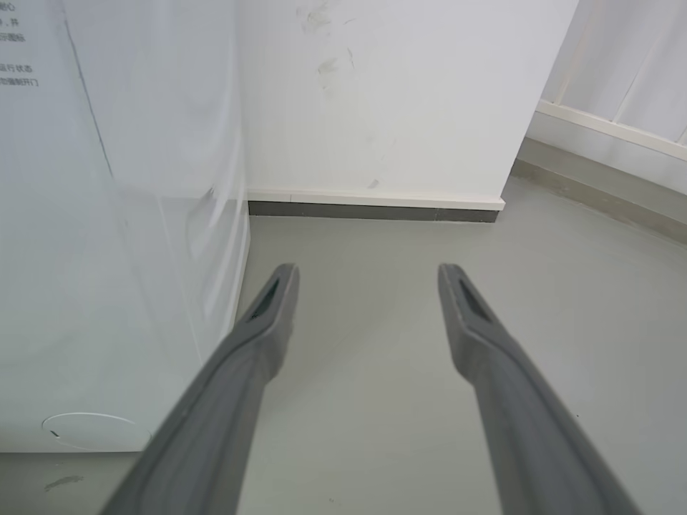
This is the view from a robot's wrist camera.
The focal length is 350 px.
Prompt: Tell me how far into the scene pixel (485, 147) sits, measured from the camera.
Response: The depth is 34.3in.

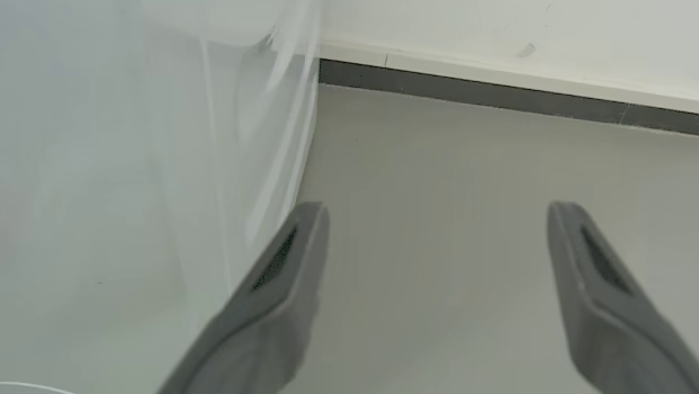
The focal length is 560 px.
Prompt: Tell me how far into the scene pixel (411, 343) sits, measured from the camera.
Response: The depth is 22.5in.

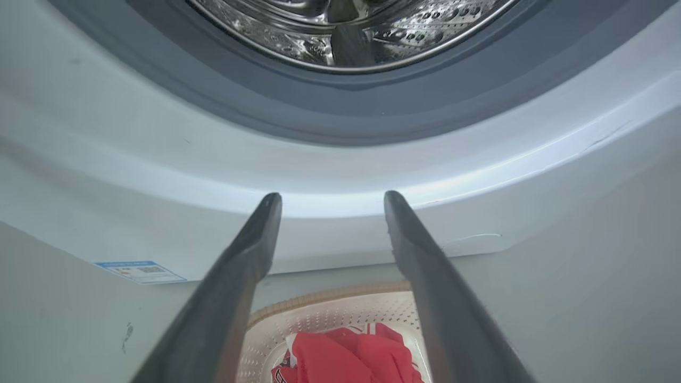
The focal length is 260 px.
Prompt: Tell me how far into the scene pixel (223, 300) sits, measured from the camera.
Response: The depth is 2.6in.

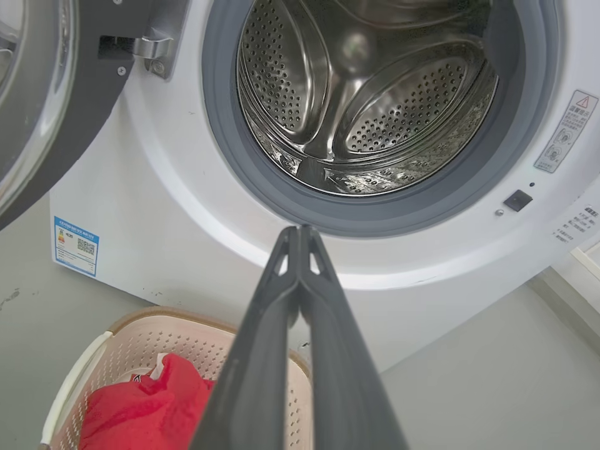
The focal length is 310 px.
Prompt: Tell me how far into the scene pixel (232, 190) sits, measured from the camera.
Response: The depth is 15.4in.

